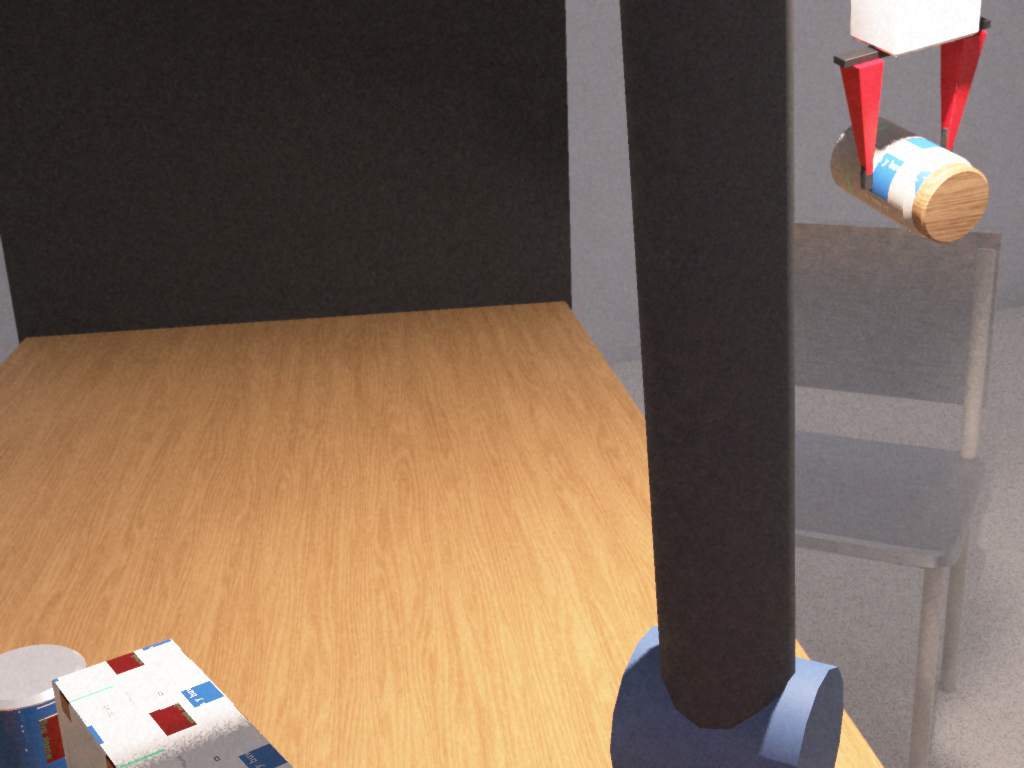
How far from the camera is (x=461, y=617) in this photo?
1.039m

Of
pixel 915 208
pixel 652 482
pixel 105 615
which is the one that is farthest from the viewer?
pixel 105 615

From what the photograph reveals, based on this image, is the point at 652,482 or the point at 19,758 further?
the point at 19,758

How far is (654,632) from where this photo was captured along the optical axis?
720mm

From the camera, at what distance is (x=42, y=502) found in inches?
51.59

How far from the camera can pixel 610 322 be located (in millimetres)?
4079

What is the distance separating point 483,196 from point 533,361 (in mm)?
377

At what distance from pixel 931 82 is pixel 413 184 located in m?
2.877

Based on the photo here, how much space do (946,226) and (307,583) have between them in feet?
2.075

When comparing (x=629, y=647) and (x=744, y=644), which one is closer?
(x=744, y=644)

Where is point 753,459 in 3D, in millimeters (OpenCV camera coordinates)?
(119, 37, 589)

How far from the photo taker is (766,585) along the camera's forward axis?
62.4 cm

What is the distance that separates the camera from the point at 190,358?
180.8cm

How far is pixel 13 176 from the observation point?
187.3 centimetres

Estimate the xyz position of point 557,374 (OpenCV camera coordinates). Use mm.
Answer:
(63, -13, 1671)

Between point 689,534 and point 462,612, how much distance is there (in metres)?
0.471

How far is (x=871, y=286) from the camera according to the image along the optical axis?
2.038m
